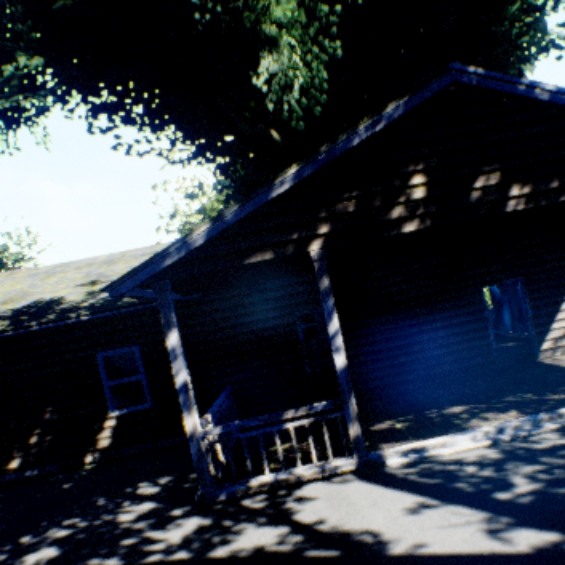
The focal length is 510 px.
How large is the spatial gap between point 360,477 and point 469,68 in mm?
6402

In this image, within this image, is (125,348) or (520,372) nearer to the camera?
(520,372)

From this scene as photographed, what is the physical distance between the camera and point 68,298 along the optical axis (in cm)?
1353

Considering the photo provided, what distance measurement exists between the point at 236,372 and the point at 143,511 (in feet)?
16.3

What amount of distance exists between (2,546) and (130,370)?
1485 centimetres

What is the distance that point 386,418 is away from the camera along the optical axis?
10425mm

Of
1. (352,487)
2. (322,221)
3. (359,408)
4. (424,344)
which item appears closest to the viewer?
(352,487)

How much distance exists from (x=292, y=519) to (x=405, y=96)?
20.5 ft

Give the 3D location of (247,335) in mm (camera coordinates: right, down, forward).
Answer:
(-846, 1381, 13097)

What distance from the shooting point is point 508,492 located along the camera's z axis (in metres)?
5.92

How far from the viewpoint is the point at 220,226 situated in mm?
7686

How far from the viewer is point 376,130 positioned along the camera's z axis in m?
7.73

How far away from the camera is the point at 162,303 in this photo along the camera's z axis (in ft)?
26.8

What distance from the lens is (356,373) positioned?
13.0m

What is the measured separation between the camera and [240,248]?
26.9 ft

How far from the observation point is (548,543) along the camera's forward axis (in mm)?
4612

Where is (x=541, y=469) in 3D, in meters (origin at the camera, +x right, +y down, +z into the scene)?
(3.46, 2.50, 6.33)

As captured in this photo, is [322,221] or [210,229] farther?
[322,221]

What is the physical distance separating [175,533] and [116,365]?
55.5ft

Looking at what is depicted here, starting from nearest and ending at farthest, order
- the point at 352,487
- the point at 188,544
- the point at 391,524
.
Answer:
the point at 391,524 < the point at 188,544 < the point at 352,487

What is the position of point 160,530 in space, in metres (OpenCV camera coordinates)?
(-1.76, 3.65, 7.42)

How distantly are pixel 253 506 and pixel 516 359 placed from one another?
9.41m
